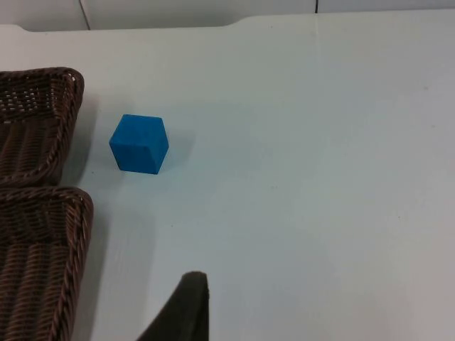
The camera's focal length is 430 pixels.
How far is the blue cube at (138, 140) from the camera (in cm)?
51.6
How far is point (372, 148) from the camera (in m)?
0.52
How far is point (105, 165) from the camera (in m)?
0.54
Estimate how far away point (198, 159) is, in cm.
53.3
